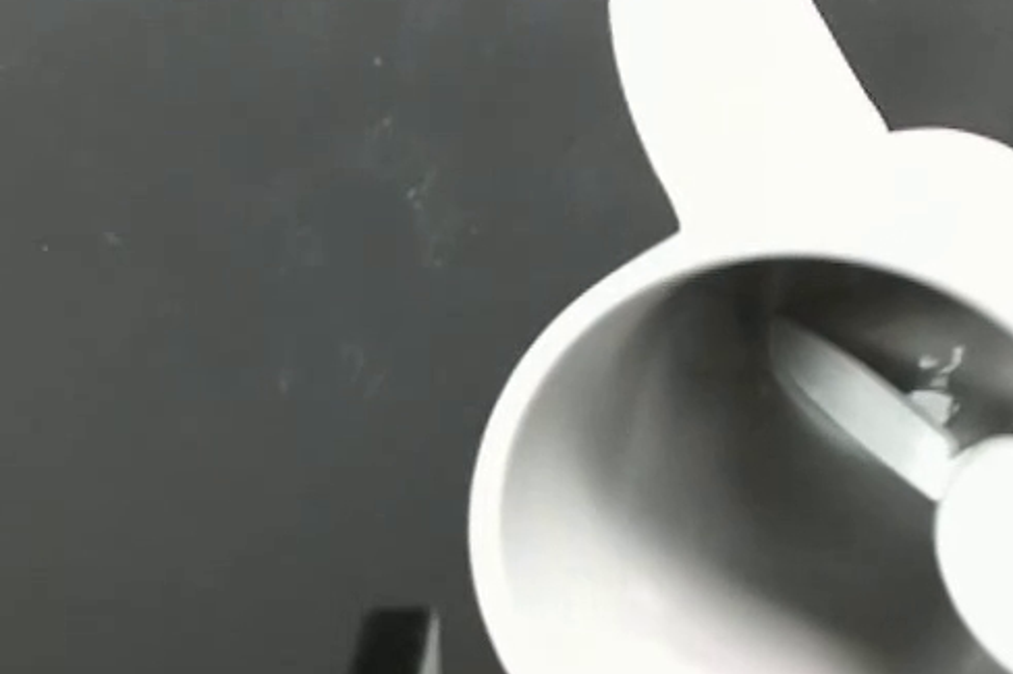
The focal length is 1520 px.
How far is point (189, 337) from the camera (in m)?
0.356
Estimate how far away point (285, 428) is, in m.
0.357
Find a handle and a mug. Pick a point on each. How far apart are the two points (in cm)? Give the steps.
Handle: at (752, 106), depth ≈ 19.7 cm
Mug: at (752, 672), depth ≈ 23.6 cm
Gap in the image plane ≈ 7.8 cm
Depth gap = 23.6 - 19.7 = 3.9 cm
Straight-line distance = sqrt(gap in the image plane^2 + depth gap^2) = sqrt(7.8^2 + 3.9^2) = 8.7 cm
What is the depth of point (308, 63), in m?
0.321
